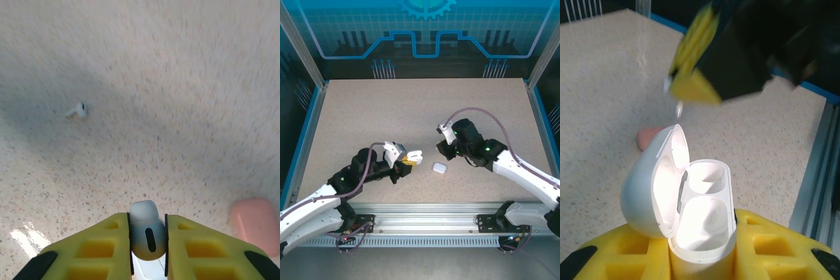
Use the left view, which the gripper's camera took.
Comparing how far the point at (x=86, y=142) and the white earbud at (x=146, y=236) are from the camera, the farther is the point at (x=86, y=142).
The scene depth at the point at (x=228, y=75) is 319mm.
The range from the camera to the point at (x=78, y=52) is 367mm.
